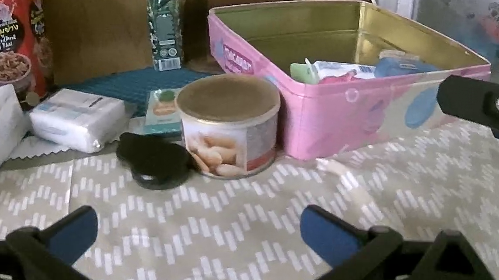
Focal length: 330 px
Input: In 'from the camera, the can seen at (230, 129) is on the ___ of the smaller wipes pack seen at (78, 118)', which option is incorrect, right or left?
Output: left
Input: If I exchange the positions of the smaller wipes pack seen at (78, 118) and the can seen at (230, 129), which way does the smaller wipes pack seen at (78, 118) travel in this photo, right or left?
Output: right
